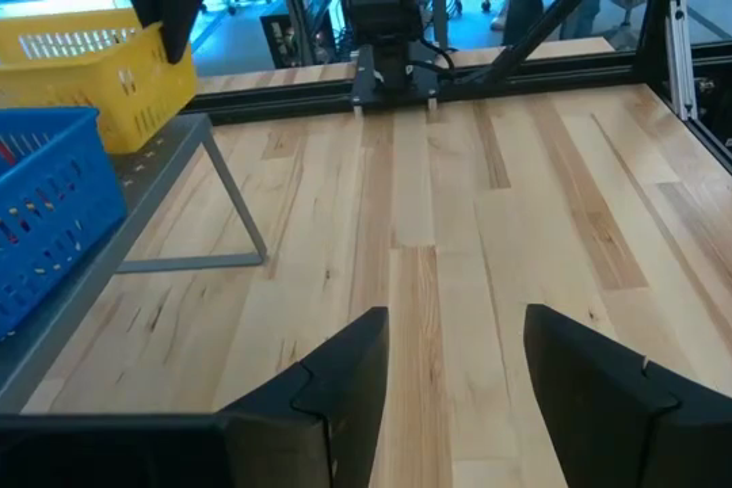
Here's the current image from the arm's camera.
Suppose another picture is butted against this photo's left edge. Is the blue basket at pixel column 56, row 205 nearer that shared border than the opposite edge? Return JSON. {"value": "yes"}
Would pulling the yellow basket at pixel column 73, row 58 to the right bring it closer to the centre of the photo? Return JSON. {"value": "yes"}
